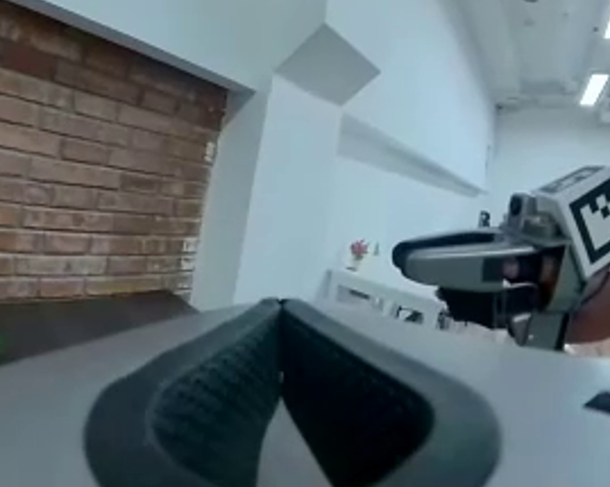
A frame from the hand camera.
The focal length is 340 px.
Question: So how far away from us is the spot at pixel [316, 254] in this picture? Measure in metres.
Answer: 1.294 m

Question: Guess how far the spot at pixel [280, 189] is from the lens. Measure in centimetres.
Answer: 105.9 cm

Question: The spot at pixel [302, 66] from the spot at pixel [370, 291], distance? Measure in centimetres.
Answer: 113.8 cm

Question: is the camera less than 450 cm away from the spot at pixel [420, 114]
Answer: yes

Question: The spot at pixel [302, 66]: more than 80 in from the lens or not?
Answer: no

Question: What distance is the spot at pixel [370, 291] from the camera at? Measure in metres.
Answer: 1.720 m

